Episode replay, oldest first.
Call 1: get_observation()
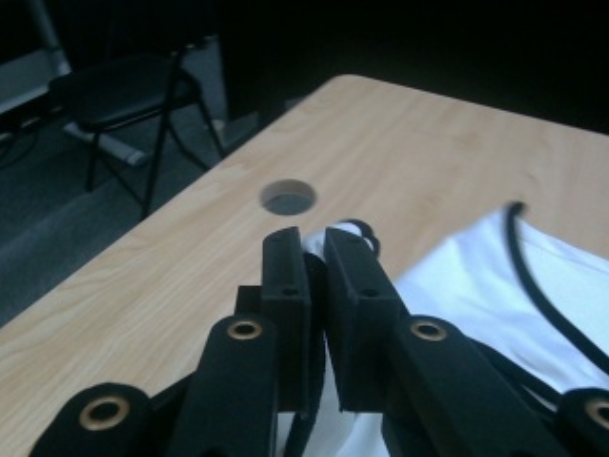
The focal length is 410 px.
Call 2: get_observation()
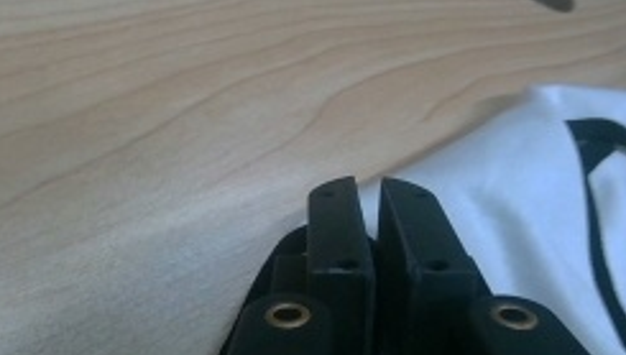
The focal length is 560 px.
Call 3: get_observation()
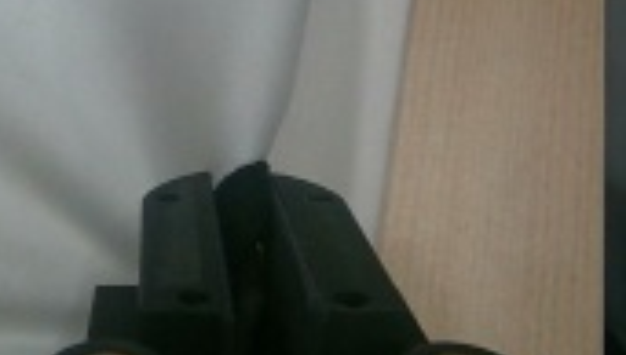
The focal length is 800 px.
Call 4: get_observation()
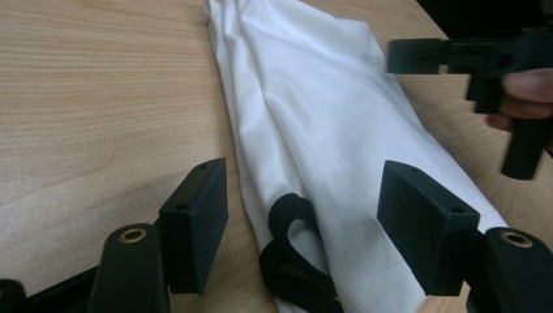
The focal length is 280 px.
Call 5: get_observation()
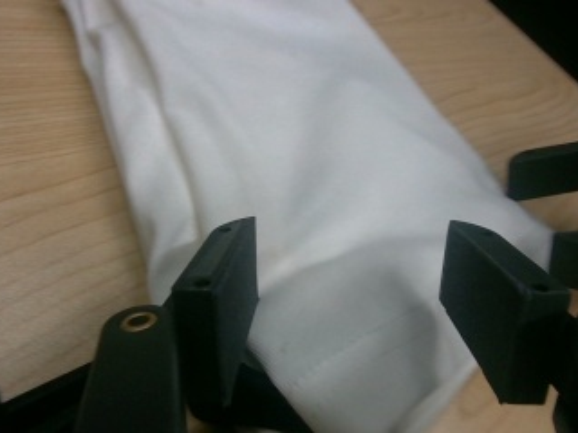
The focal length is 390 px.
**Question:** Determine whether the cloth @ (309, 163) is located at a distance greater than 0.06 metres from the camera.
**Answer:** Yes

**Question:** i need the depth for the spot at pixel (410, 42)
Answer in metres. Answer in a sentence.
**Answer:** It's roughly 0.282 metres from the lens.

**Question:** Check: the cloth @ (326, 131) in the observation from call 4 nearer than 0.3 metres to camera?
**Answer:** Yes

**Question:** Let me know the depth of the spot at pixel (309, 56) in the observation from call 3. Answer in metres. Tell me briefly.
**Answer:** 0.155 metres, roughly.

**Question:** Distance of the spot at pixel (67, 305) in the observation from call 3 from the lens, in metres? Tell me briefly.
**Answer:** Estimated at 0.115 metres.

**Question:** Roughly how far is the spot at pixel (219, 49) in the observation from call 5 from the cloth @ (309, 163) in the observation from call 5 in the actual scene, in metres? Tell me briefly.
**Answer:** ~0.055 metres

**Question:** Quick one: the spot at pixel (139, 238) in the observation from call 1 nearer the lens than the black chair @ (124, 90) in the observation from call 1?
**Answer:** Yes

